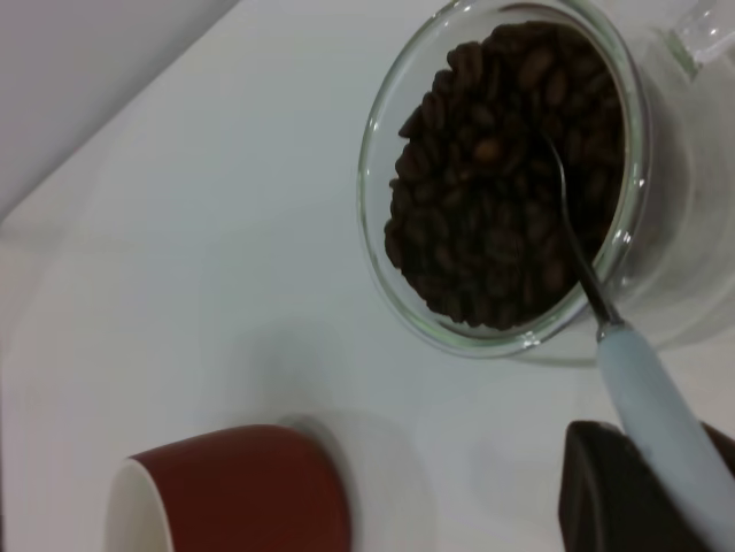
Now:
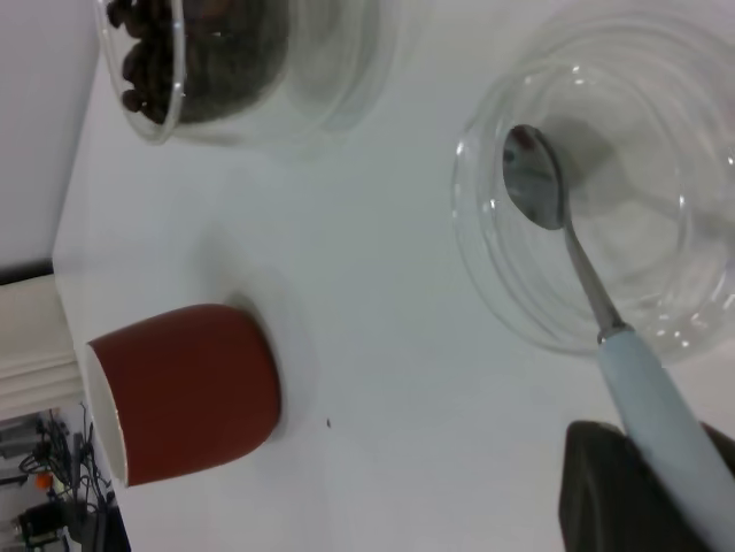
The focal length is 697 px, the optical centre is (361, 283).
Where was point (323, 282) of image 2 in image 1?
[479, 489]
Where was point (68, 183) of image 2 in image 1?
[62, 163]
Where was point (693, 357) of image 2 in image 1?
out of view
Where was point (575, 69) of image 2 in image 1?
out of view
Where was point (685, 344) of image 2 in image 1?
out of view
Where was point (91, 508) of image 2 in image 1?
out of view
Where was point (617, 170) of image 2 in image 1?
out of view
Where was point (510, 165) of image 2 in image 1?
out of view
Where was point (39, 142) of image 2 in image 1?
[55, 118]
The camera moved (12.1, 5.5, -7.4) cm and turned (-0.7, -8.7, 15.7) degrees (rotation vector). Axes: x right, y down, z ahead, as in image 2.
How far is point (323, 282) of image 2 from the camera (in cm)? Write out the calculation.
In image 1: (479, 489)
Lens distortion: small
With the camera's turn undone = (479, 489) rotated by (0.7, 8.7, -15.7) degrees = (643, 433)
Shift in x = 643 - 323 = 320 px
Pixels from centre = 643 - 361 = 282 px
Depth = (focal length * move right - pixels from centre * move ahead) / shift = (697 * 12.1 - 282 * (-7.4)) / 320 = (8433.7 - (-2086.8)) / 320 = 10520.5 / 320 = 32.9 cm
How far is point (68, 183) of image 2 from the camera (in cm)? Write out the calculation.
In image 1: (62, 163)
Lens distortion: small
With the camera's turn undone = (62, 163) rotated by (0.7, 8.7, -15.7) degrees = (158, 228)
Shift in x = 158 - 68 = 90 px
Pixels from centre = 158 - 361 = -203 px
Depth = (focal length * move right - pixels from centre * move ahead) / shift = (697 * 12.1 - (-203) * (-7.4)) / 90 = (8433.7 - 1502.2) / 90 = 6931.5 / 90 = 77.0 cm
